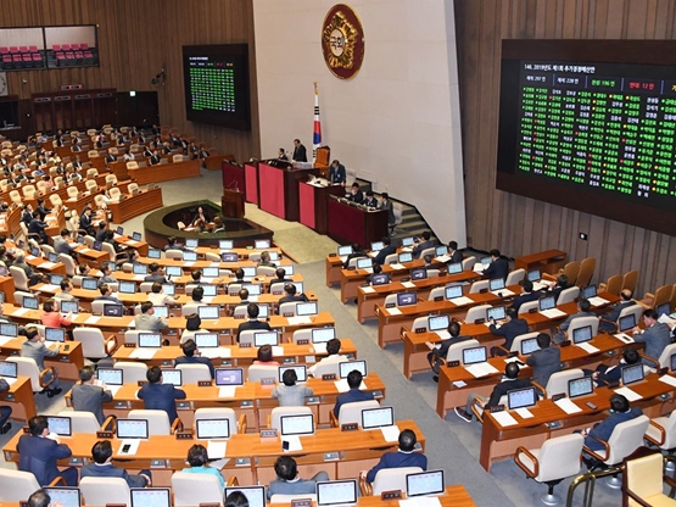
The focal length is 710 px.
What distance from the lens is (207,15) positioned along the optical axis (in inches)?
1065

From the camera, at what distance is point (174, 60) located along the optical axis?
30.2 meters

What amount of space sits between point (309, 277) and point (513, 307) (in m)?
5.26

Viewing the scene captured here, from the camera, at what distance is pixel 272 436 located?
307 inches

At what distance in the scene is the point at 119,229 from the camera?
17567 mm

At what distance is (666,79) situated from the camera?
11.9 m

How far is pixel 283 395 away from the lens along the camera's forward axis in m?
8.58

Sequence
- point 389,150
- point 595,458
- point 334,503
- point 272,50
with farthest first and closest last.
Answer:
point 272,50
point 389,150
point 595,458
point 334,503

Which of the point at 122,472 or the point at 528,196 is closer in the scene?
the point at 122,472

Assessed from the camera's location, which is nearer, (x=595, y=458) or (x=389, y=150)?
(x=595, y=458)

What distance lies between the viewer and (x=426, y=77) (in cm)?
1702

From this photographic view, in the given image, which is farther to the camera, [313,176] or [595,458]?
[313,176]

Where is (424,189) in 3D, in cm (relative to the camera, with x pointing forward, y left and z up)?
(1796, -217, 161)

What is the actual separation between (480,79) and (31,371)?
11545mm

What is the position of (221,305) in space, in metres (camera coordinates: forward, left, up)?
(12.27, 2.02, -0.90)

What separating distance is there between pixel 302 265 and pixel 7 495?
1034 centimetres

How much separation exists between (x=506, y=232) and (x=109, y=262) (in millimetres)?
8879

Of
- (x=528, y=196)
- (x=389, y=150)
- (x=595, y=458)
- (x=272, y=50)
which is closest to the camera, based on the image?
(x=595, y=458)

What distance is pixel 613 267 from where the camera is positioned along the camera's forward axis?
46.4 feet

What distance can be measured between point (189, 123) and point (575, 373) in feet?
80.8

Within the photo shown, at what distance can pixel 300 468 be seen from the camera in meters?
7.94

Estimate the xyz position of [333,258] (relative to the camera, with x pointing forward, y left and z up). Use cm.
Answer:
(1501, 10, -12)

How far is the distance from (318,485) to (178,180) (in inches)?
822
